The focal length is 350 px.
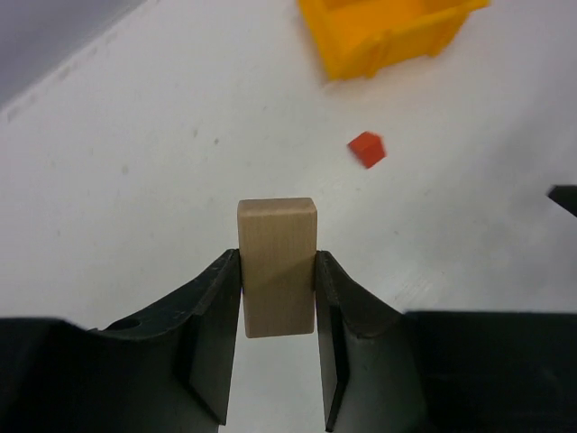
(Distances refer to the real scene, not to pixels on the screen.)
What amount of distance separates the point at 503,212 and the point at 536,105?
0.159 metres

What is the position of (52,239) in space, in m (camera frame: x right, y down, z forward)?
(-0.263, 0.022, 0.378)

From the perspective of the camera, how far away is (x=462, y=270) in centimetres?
39.4

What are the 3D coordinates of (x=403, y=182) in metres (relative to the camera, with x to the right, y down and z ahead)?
(0.128, -0.043, 0.413)

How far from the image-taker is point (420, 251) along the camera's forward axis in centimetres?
39.6

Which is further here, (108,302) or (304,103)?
(304,103)

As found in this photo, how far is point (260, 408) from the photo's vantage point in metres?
0.354

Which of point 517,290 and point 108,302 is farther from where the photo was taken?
point 517,290

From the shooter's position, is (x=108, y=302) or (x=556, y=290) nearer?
(x=108, y=302)

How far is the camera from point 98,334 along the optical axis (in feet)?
0.139

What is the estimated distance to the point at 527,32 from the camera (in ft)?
1.555

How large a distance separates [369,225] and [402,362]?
36.6cm

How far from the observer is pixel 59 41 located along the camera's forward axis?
1.386 ft

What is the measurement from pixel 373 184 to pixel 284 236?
296mm

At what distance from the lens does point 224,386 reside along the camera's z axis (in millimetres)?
112

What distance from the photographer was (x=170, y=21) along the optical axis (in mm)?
439

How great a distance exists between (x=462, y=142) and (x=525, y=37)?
19.1cm
